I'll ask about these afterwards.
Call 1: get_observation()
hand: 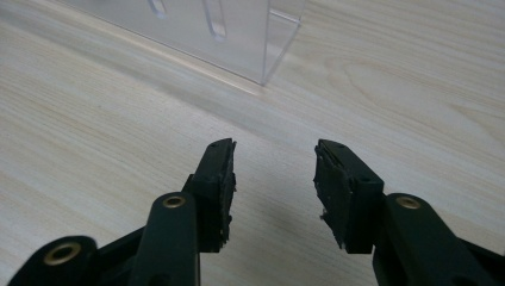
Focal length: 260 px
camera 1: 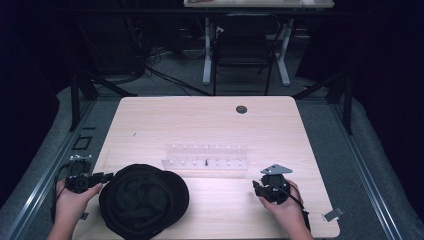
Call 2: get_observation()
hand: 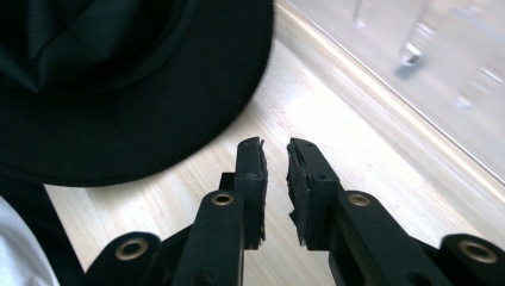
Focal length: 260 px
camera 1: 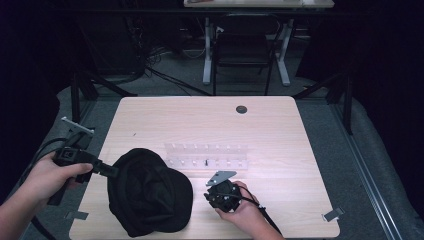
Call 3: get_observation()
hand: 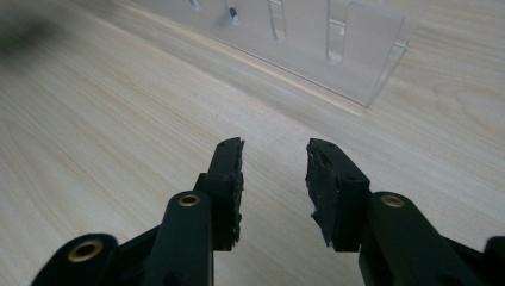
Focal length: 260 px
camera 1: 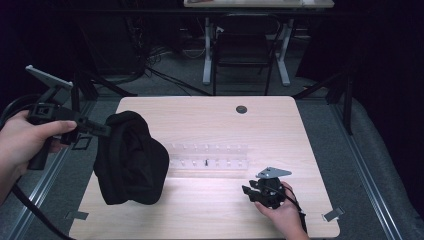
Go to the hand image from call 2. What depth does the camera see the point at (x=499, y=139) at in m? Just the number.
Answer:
0.162
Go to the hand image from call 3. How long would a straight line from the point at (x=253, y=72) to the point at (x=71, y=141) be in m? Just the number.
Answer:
0.147
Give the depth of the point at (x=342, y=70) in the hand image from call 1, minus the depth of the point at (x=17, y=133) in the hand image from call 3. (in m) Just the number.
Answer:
-0.031
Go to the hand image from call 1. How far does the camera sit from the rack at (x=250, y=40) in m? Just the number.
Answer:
0.137
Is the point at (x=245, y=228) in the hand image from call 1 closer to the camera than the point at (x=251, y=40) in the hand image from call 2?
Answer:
Yes.
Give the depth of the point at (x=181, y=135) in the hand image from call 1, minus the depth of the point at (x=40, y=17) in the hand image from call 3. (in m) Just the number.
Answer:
-0.131
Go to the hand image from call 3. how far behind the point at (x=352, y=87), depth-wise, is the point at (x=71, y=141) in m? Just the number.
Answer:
0.028
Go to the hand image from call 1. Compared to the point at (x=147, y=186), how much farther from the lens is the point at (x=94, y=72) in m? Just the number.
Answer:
0.031
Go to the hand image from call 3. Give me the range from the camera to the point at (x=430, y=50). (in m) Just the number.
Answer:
0.188
